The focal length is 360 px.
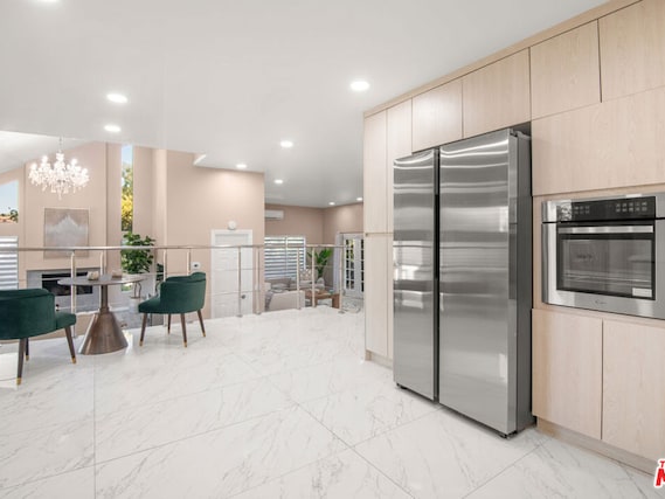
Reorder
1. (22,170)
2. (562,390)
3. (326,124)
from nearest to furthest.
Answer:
(562,390) → (326,124) → (22,170)

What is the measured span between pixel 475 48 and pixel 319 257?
9586 millimetres

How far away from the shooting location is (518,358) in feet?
6.87

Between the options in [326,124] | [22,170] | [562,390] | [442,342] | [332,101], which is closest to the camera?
[562,390]

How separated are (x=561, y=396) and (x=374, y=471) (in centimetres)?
114

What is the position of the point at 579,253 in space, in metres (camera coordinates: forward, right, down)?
(1.97, 1.37, 0.02)

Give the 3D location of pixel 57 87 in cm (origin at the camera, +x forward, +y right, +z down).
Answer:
(293, -223, -132)

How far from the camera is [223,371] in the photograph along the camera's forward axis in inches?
124

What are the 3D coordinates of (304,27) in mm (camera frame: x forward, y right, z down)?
(2133, -167, -1325)

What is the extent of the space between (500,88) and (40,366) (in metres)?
4.37

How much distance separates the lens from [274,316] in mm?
5378

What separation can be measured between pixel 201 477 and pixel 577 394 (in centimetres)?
201

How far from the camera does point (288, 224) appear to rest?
11.9 meters

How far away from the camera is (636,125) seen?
5.70ft

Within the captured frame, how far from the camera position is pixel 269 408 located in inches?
96.5

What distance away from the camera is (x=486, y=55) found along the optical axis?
237 cm

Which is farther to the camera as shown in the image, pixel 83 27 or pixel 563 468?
pixel 83 27

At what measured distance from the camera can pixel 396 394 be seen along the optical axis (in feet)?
8.77

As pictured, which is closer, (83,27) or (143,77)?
(83,27)

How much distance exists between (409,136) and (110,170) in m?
8.41

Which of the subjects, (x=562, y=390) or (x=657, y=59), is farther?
(x=562, y=390)

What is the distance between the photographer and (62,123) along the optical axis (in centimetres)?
379

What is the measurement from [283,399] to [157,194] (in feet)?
21.4
